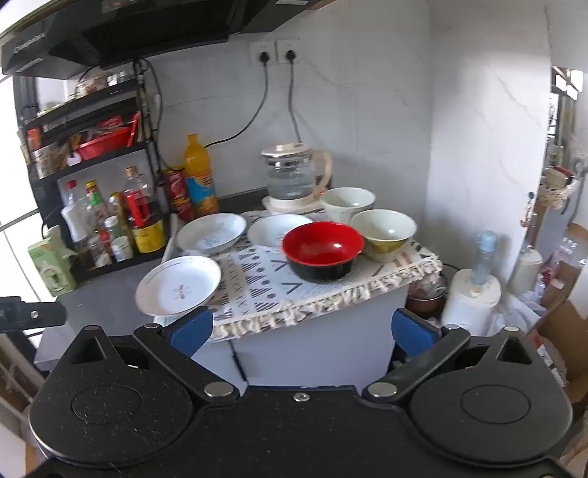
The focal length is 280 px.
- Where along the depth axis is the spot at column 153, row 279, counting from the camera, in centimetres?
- about 57.3 cm
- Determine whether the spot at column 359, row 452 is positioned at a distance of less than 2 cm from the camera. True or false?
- false
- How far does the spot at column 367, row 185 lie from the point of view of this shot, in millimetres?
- about 1093 mm
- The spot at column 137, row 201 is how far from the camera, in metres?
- about 0.619 m
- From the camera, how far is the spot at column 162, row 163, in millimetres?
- about 763 mm
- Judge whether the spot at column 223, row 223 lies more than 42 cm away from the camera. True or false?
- true
